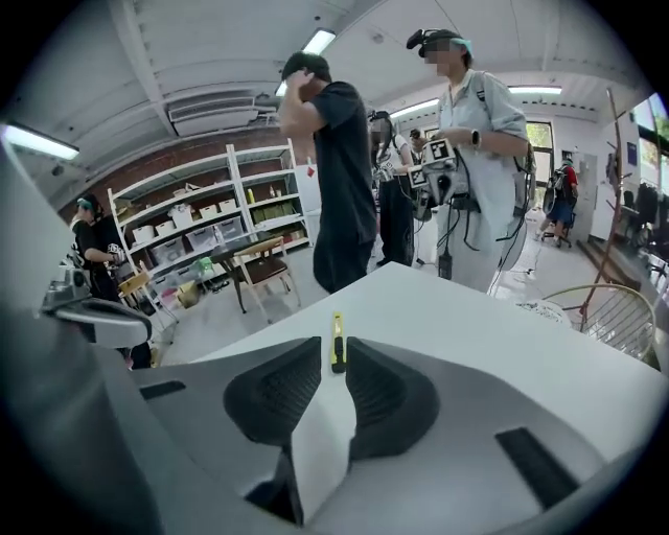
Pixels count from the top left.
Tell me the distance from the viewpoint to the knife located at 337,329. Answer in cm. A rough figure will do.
In camera coordinates, the knife located at 337,329 has a depth of 20 centimeters.

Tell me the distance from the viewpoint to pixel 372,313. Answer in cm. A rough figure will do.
In camera coordinates, pixel 372,313 has a depth of 22 centimeters.

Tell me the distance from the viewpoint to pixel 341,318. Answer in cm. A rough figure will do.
In camera coordinates, pixel 341,318 has a depth of 22 centimeters.

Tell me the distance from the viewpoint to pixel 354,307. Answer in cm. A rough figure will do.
In camera coordinates, pixel 354,307 has a depth of 24 centimeters.

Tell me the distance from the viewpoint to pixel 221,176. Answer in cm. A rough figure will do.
In camera coordinates, pixel 221,176 has a depth of 231 centimeters.

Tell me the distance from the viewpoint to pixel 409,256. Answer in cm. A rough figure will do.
In camera coordinates, pixel 409,256 has a depth of 155 centimeters.

